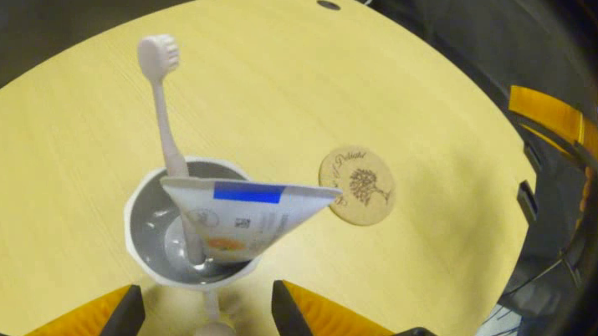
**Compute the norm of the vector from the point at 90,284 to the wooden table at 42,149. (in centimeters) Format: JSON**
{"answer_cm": 20.2}

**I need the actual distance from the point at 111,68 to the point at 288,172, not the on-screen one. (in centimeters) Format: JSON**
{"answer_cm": 29.8}

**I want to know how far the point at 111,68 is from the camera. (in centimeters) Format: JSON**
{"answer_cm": 28.7}

